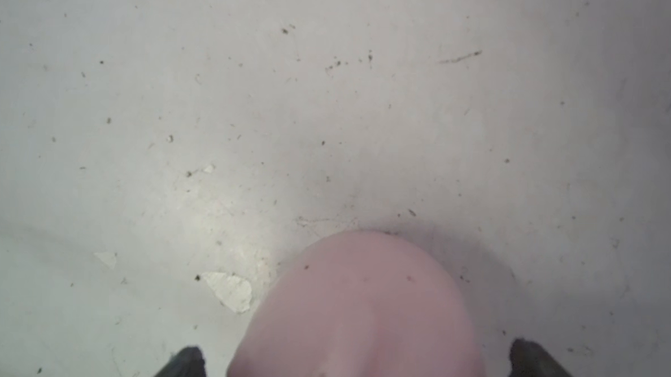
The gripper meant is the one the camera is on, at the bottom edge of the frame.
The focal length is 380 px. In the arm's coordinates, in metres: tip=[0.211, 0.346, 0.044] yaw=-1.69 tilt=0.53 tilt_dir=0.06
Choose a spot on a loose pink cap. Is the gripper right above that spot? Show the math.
Loose pink cap: at (356, 370)
Going straight down, the gripper lands at: (358, 366)
Gap right in the picture ≈ 0.002 m
Gap up in the picture ≈ 0.009 m
Picture right, in the arm's axes = (cos(yaw), sin(yaw)) = (cos(-1.69), sin(-1.69)) = (-0.119, -0.993)
Picture up, in the arm's axes = (-sin(yaw), cos(yaw)) = (0.993, -0.119)
Move = gap right · picture right + gap up · picture up = 0.002 · (-0.119, -0.993) + 0.009 · (0.993, -0.119) = (0.009, -0.003) m
New position = tip + move = (0.211, 0.346) + (0.009, -0.003) = (0.220, 0.343) m
Distance to move = √(0.009² + (-0.003)²) = 0.009 m
Lined up (within 0.02 m)? 0.009 < 0.02, so yes
